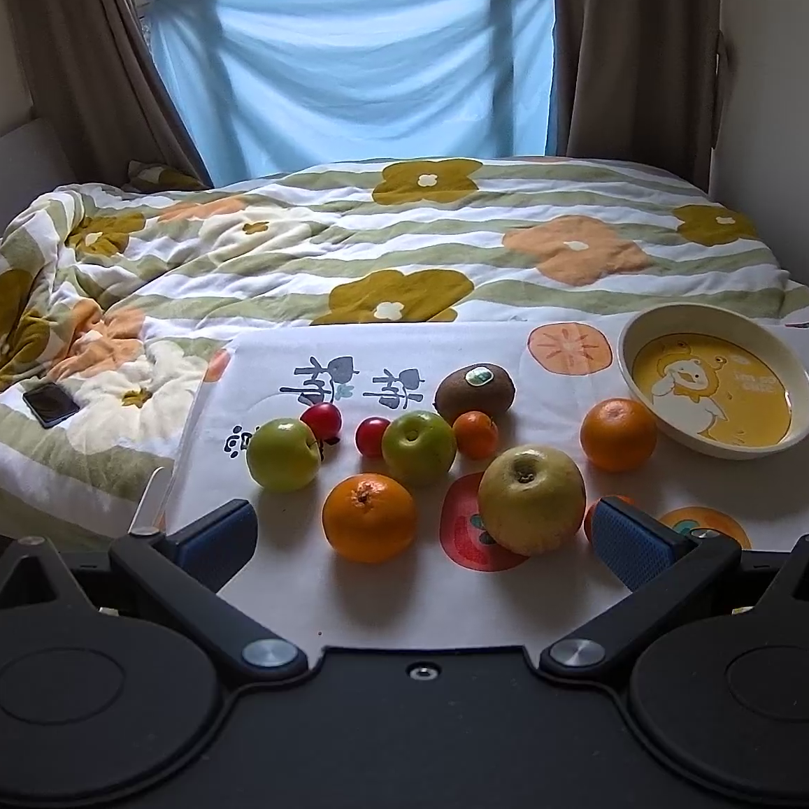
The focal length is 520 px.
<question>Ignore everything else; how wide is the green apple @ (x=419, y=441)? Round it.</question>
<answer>The green apple @ (x=419, y=441): about 5 centimetres.</answer>
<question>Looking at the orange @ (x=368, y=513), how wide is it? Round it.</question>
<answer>Somewhere near 6 centimetres.</answer>
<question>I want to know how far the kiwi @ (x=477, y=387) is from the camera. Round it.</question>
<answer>Approximately 41 centimetres.</answer>
